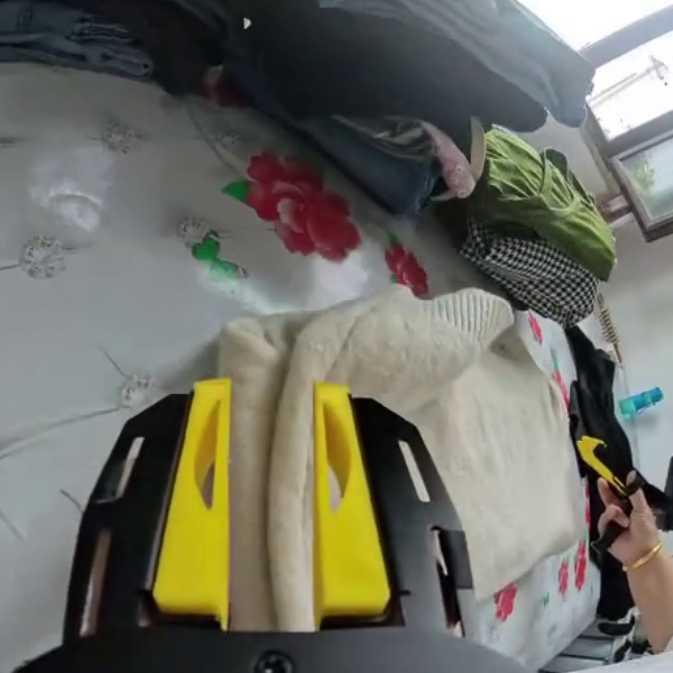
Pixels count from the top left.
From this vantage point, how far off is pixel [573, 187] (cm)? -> About 57.7 cm.
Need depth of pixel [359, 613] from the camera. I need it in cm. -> About 5.7 cm.
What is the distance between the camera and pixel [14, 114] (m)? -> The depth is 0.211 m.
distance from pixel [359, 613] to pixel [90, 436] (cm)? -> Just about 20.8 cm.
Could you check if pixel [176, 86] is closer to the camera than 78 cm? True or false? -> True
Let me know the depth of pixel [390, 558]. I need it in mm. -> It's about 66 mm away.
